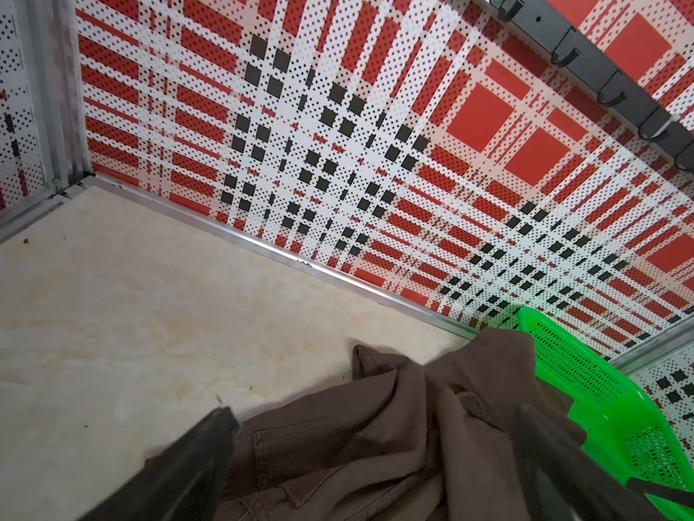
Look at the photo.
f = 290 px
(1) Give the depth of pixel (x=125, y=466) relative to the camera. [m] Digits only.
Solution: 0.29
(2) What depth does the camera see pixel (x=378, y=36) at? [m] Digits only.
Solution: 0.36
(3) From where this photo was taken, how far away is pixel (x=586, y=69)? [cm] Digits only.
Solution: 32
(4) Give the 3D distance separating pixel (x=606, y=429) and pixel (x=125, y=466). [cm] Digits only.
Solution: 88
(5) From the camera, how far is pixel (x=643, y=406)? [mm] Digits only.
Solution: 592
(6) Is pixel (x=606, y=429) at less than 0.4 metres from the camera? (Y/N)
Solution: N
